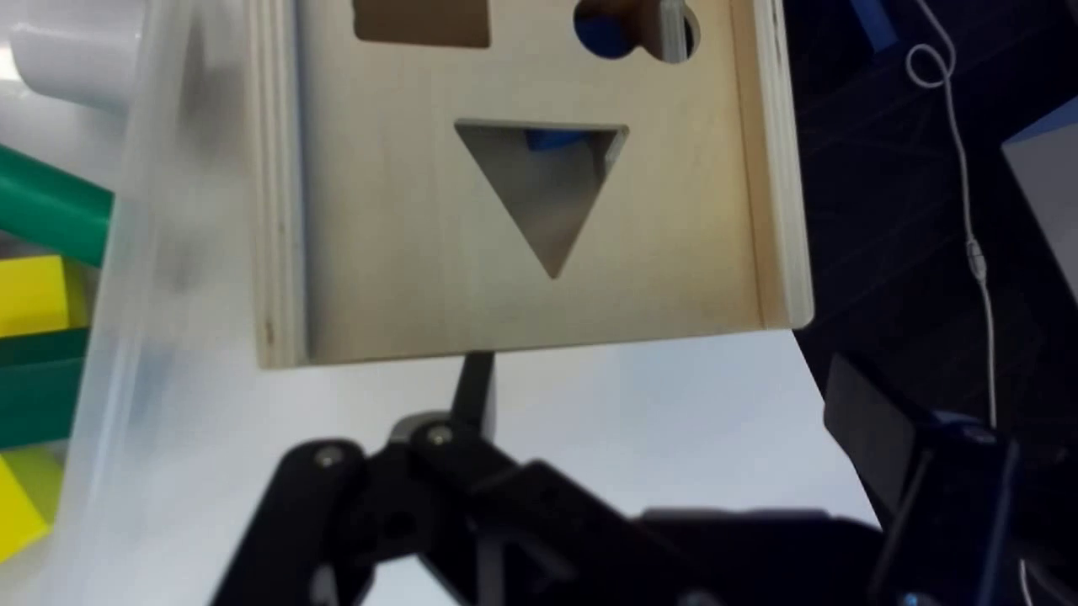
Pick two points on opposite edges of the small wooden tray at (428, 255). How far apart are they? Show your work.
Real span ~ 14.2 cm
Opposite edges: (255, 184), (796, 144)
Span in the image = sqrt((796 - 255)**2 + (184 - 144)**2) = 542 px
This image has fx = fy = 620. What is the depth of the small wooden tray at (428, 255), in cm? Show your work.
Depth = focal length * real span / span in the image = 620 * 14.2 / 542 = 16.2 cm
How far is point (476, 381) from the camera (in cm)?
13.7
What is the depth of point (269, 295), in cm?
13.4
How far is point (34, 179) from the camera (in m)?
0.21
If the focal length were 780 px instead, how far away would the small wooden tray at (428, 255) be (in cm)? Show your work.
Depth = focal length * real span / span in the image = 780 * 14.2 / 542 = 20.4 cm
